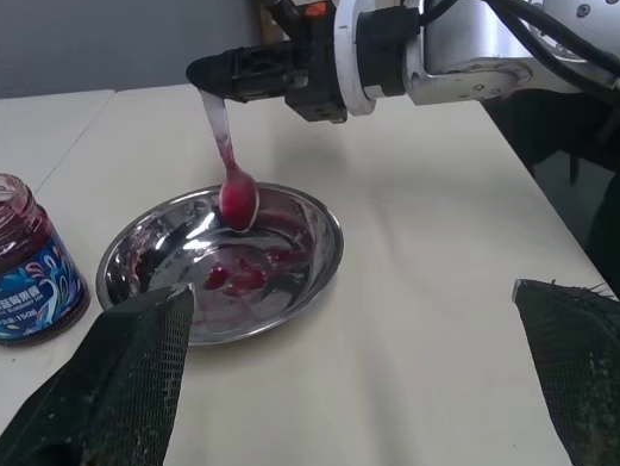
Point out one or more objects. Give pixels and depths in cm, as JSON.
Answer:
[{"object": "spoon", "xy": [225, 147], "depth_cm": 29.9}]

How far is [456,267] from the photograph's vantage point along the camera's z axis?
0.28 meters

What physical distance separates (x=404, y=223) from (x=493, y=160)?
0.370 feet

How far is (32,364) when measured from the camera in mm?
247

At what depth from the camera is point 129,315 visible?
0.08m

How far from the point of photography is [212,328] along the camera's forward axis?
245 millimetres

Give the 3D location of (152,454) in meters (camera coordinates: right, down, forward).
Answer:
(-0.026, 0.036, 0.075)

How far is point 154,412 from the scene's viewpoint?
0.08 metres

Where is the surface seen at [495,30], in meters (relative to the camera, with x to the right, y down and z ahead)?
(0.090, -0.098, 0.229)

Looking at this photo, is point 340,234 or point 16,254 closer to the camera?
point 16,254

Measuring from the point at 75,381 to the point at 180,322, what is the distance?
3.4 cm

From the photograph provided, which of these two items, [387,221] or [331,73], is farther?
[387,221]

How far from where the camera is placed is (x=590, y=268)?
0.874ft

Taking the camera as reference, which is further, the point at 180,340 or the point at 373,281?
the point at 373,281

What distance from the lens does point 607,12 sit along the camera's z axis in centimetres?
21.8

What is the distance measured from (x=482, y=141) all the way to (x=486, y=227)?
12.2cm

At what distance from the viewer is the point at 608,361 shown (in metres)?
0.07

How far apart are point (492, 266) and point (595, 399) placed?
0.706 feet
